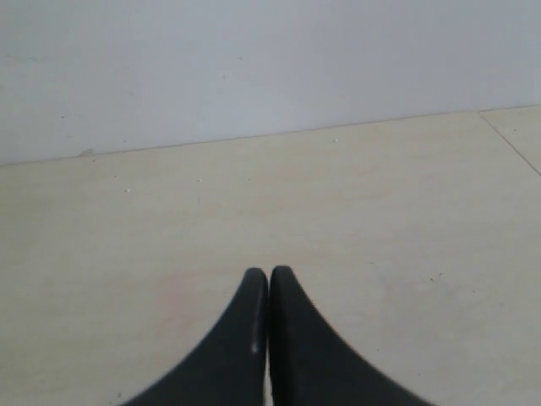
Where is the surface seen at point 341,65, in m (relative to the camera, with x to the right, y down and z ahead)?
(0.101, -0.170, 0.585)

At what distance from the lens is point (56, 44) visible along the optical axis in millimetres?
518

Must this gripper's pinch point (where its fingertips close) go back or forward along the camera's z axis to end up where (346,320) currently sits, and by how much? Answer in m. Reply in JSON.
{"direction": "forward", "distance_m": 0.276}

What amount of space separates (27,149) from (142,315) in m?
0.352

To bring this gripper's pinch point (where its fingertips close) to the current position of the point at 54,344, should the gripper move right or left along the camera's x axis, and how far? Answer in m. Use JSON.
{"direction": "left", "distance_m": 0.203}

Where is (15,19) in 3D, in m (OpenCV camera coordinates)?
(-0.297, -0.197, 0.492)

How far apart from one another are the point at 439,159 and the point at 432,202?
9.6 cm

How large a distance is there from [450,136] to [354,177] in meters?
0.177

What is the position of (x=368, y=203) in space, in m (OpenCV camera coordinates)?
(0.124, 0.021, 0.521)

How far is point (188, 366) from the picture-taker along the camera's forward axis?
70 mm

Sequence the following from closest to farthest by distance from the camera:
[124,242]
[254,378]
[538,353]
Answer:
[254,378] → [538,353] → [124,242]

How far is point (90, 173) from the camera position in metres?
0.608

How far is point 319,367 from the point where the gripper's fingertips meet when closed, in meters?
0.051

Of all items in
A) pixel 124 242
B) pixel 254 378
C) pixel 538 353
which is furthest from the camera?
pixel 124 242

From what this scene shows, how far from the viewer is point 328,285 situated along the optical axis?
42.9 centimetres

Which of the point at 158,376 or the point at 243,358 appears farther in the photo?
the point at 158,376

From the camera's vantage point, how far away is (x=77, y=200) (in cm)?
56.4

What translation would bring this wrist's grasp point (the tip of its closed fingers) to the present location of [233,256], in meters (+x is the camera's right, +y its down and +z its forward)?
(-0.039, 0.047, 0.348)

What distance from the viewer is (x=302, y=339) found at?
0.260 feet

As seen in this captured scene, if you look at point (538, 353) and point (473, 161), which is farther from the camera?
point (473, 161)

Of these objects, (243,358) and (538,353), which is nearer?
(243,358)

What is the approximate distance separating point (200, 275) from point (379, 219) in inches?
8.63

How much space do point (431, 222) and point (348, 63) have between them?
0.247 m

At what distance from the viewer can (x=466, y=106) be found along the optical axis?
26.08 inches

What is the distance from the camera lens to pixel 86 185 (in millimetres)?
587

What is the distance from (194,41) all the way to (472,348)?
0.458m

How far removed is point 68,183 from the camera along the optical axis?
1.946 ft
